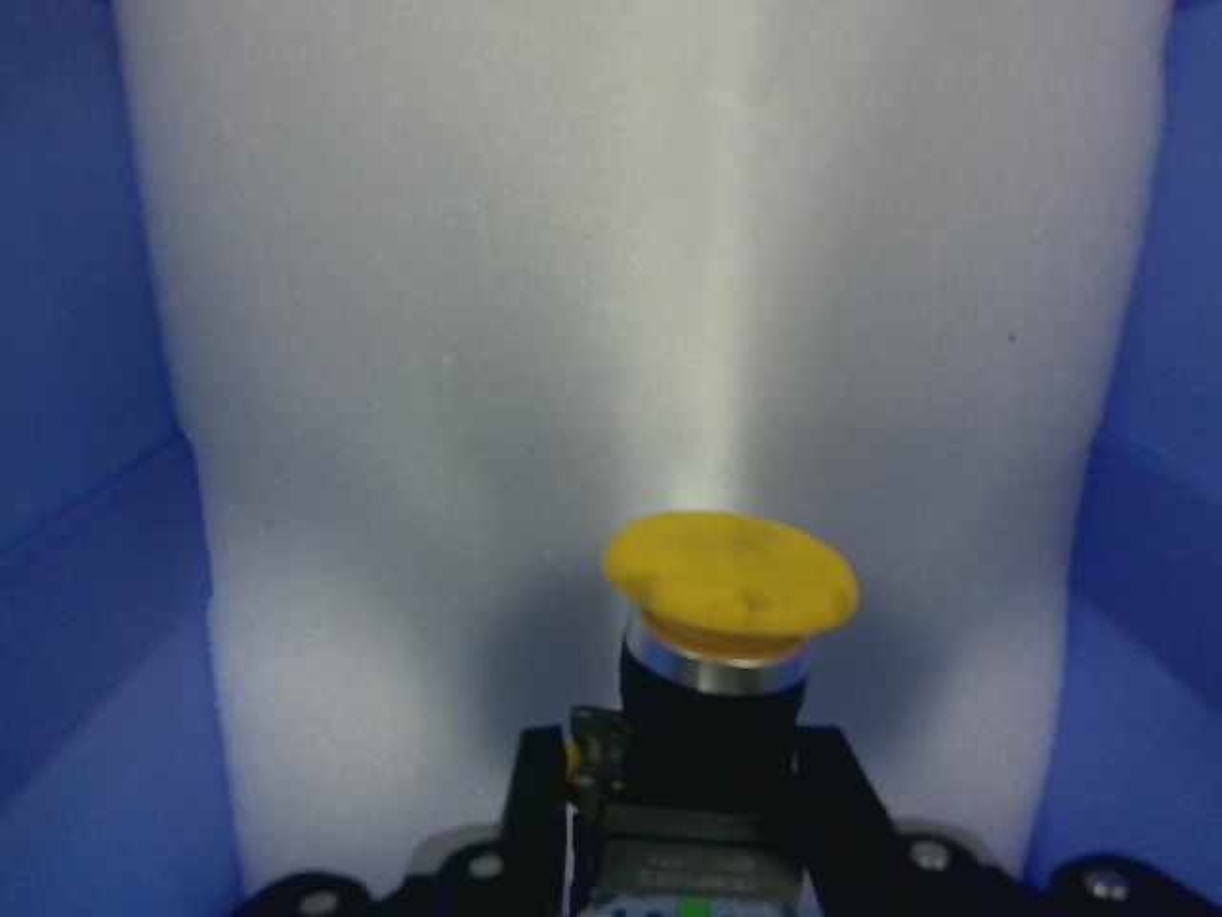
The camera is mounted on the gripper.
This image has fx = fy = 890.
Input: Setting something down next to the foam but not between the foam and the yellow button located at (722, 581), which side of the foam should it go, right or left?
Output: Left
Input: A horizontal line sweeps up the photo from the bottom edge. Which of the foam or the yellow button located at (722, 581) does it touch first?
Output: The yellow button
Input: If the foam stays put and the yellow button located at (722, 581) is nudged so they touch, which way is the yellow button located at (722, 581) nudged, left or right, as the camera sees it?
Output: Left
